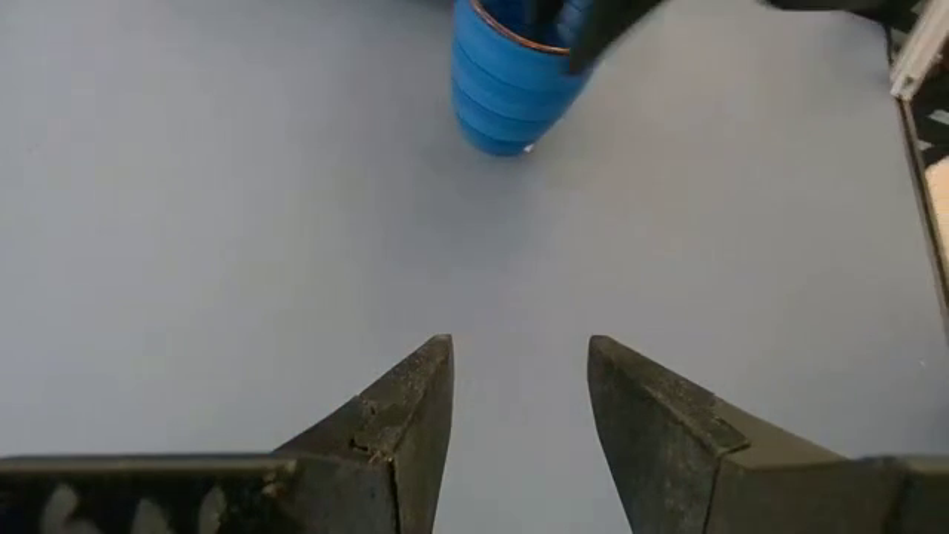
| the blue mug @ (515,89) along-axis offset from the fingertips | 178 millimeters |
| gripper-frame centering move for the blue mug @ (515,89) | right 9 millimeters, up 59 millimeters |
